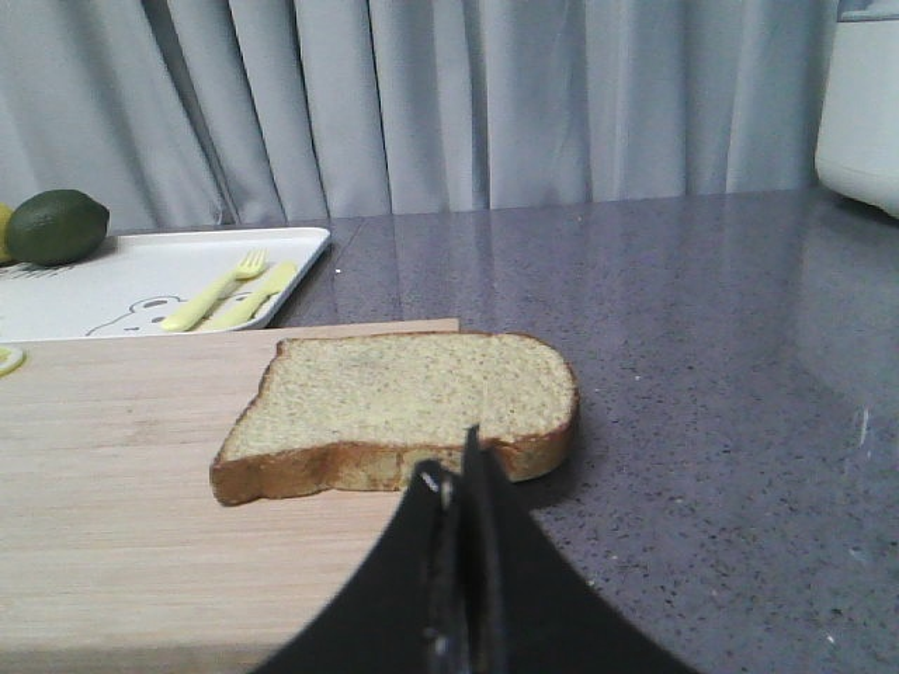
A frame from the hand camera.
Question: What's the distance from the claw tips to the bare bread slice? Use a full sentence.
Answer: From the end effector fingertips to the bare bread slice it is 17.5 cm.

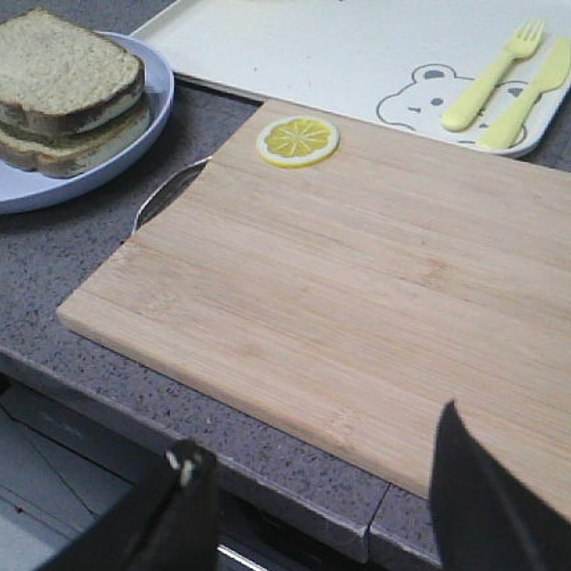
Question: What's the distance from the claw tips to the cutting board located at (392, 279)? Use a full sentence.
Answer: From the end effector fingertips to the cutting board located at (392, 279) it is 26.8 cm.

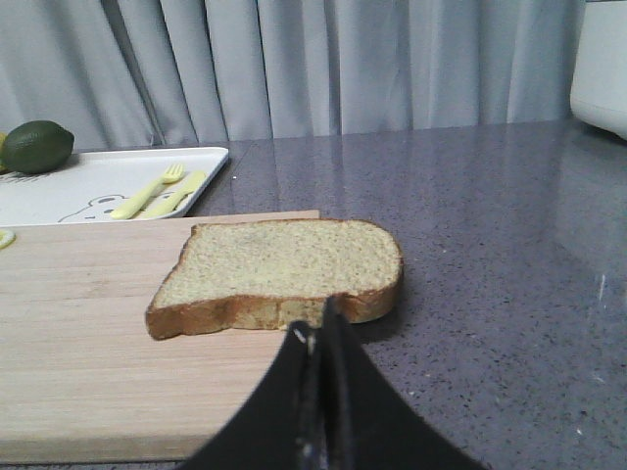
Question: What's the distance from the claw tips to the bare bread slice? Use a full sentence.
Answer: From the end effector fingertips to the bare bread slice it is 16.8 cm.

